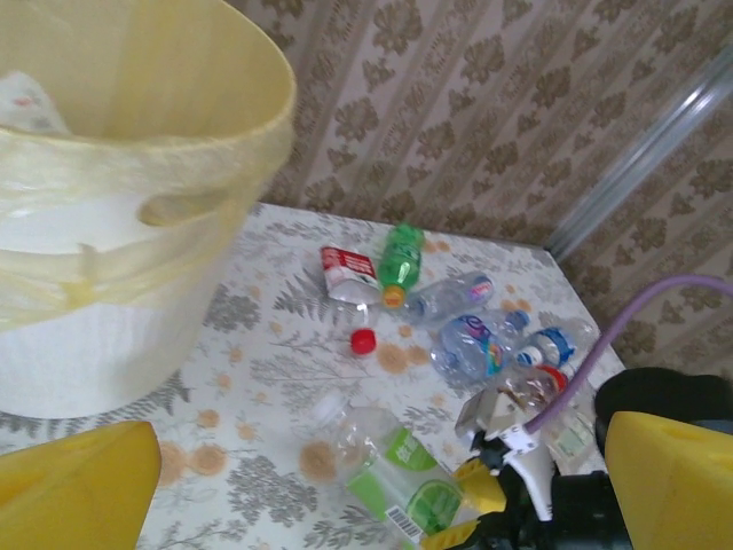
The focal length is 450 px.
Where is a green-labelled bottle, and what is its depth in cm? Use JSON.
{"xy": [397, 272], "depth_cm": 62.6}
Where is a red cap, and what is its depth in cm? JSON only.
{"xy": [362, 338], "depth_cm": 53.0}
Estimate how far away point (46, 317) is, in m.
0.222
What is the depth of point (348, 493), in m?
0.438
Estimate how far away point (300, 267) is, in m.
0.620
